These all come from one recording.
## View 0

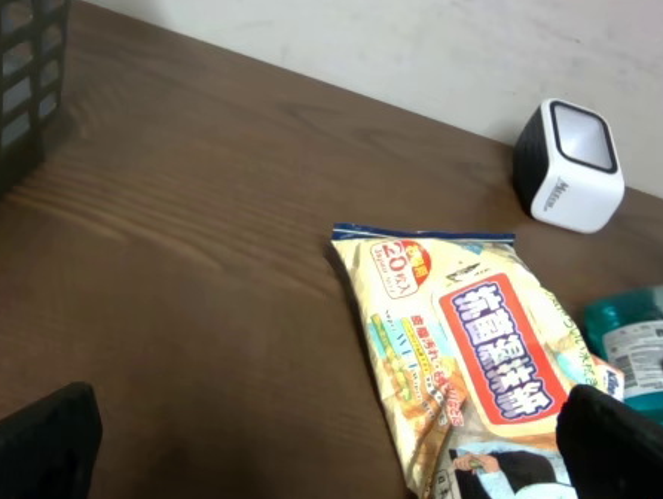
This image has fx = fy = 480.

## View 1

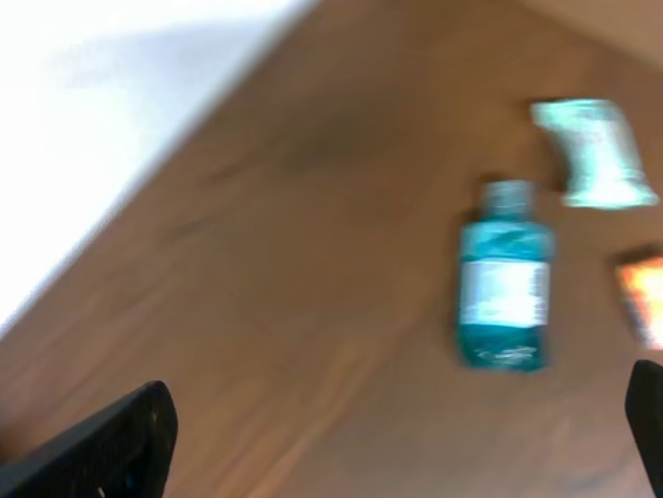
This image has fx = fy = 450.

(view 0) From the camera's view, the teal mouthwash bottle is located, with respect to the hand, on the right.
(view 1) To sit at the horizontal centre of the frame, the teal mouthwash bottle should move left.
